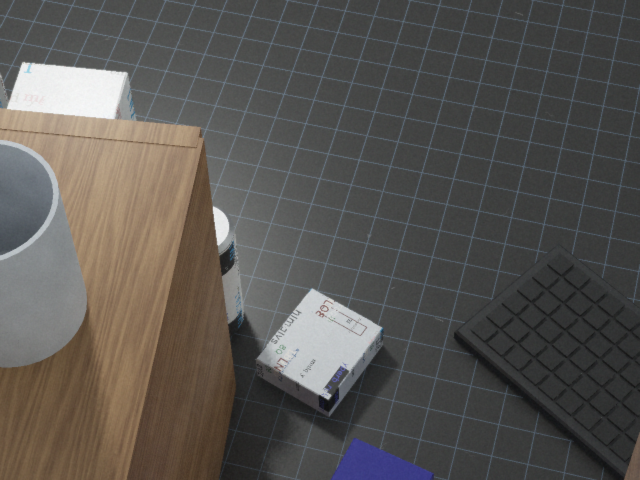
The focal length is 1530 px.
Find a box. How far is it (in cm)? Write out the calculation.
Pixel: (320, 352)
Endpoints: (288, 393), (350, 310)
Span in pixels = √((350 - 288)² + (393 - 310)²) = 104 px
Real span ≈ 8.6 cm
Distance from the camera = focal length × real span / span in pixels = 1530 × 8.6 / 104 = 126.5 cm
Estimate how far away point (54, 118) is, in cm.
100.5
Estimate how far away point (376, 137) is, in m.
1.42
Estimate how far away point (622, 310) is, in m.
1.29
